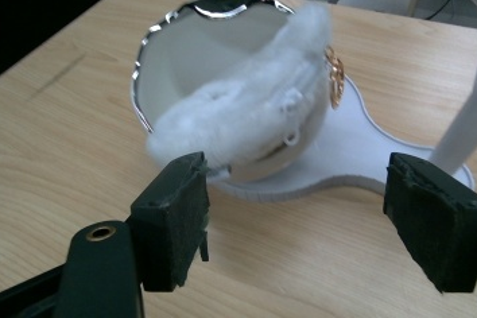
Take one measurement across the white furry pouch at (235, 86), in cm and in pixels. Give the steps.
True size ≈ 14.3 cm
Opposite edges: (134, 73), (337, 100)
Size in the image = √((337 − 134)² + (100 − 73)²) = 205 px
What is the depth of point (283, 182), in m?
0.23
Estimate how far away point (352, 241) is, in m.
0.21
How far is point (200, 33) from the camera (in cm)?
21.4
